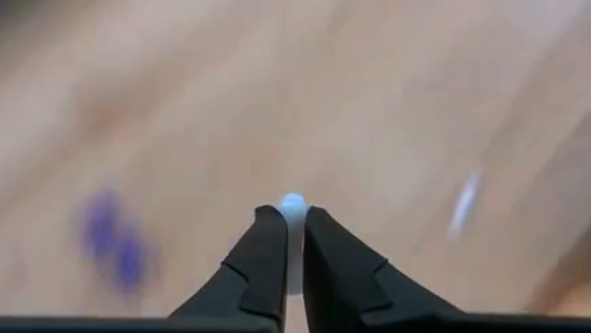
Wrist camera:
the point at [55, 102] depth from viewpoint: 0.214 m
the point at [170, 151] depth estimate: 0.223 m
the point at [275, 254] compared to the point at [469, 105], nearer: The point at [275, 254]
